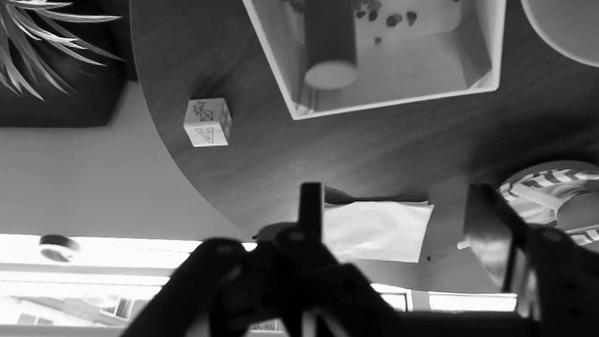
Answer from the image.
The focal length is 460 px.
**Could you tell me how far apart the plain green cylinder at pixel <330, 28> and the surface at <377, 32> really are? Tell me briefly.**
About 67 mm apart.

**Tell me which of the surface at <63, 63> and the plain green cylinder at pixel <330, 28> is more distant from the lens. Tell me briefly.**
Probably the surface at <63, 63>.

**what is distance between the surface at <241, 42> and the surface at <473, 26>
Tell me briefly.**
Roughly 156 mm.

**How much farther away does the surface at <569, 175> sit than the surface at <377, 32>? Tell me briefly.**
Just about 102 mm.

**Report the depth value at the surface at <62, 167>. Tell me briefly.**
1283 mm or so.

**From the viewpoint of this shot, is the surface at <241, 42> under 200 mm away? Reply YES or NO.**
NO

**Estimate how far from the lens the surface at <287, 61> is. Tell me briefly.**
I'd say 286 mm.

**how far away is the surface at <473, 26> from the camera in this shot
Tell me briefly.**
The surface at <473, 26> sits about 284 mm away.

